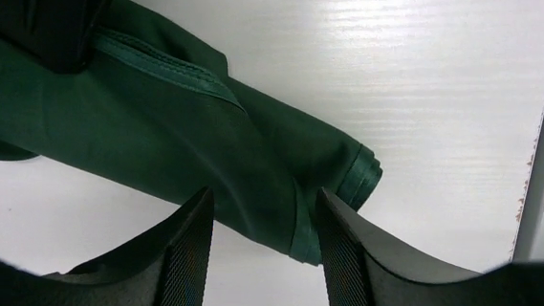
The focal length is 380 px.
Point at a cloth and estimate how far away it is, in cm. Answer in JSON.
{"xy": [155, 120], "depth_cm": 18.4}
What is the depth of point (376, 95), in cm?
19.0
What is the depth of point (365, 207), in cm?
21.0
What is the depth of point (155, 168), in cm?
19.0
